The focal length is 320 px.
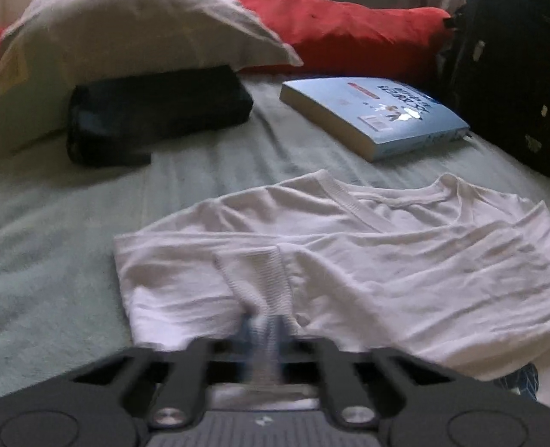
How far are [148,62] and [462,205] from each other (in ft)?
1.26

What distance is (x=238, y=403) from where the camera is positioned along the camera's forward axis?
126mm

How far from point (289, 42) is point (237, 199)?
42.2cm

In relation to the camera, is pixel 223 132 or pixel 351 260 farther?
pixel 223 132

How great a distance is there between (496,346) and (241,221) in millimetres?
196

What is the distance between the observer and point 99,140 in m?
0.27

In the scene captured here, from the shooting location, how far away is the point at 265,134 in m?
0.35

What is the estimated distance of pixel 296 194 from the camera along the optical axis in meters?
0.26

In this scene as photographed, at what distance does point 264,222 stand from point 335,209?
6.1cm

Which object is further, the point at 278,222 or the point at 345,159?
the point at 345,159

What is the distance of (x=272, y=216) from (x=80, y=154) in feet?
0.65

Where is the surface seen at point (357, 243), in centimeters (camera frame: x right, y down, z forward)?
(6.0, 1.4, 22.5)

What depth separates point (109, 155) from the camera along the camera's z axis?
27.2cm

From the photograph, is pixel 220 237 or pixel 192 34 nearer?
pixel 220 237

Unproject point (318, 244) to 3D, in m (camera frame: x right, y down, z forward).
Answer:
(0.030, 0.014, 0.218)

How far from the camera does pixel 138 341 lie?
14.4 cm

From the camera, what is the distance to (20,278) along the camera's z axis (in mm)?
167

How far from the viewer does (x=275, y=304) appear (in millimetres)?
175

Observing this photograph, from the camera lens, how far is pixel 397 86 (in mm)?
506

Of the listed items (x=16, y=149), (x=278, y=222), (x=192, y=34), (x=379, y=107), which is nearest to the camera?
(x=278, y=222)

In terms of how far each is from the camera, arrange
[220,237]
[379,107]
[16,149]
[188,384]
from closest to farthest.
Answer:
[188,384] → [220,237] → [16,149] → [379,107]

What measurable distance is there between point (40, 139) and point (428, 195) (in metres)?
0.44

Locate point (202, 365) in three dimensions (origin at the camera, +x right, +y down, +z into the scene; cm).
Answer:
(-1.9, 3.8, 7.9)
